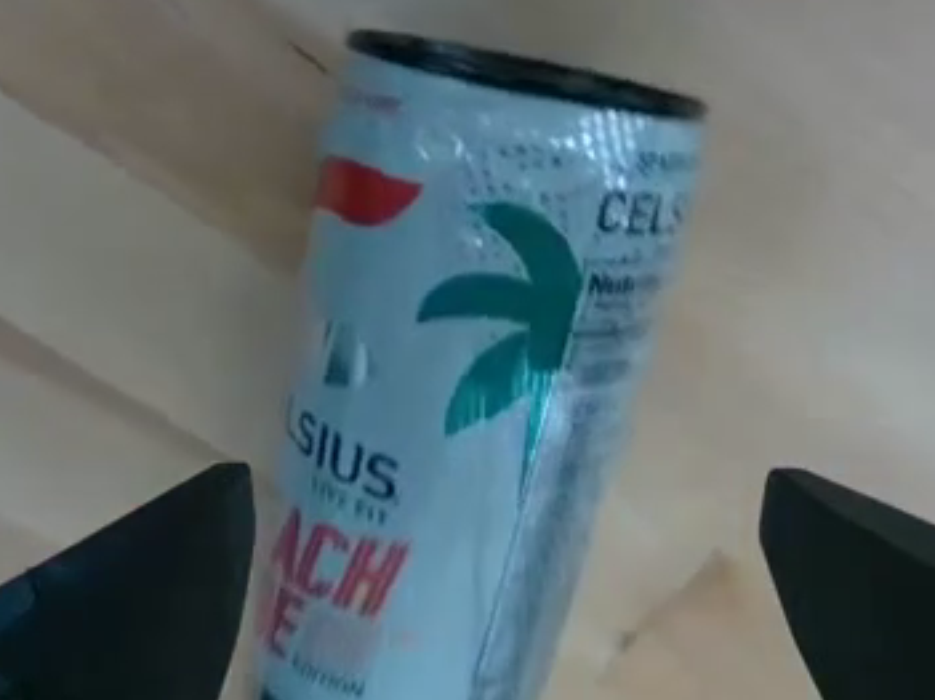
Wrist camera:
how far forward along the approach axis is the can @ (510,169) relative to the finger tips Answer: ~0.5 inches.
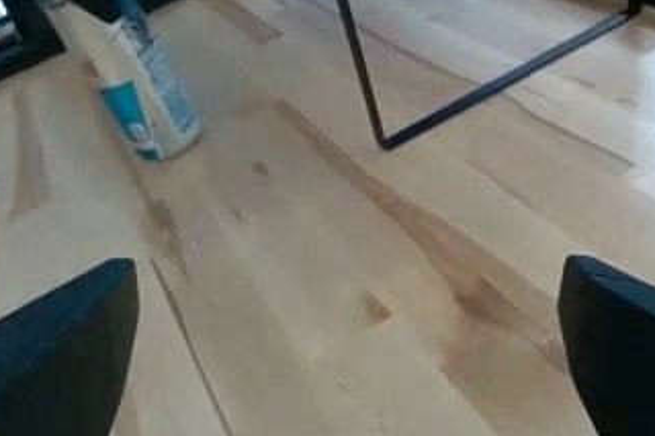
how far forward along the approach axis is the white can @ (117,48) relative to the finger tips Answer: ~12.6 inches.
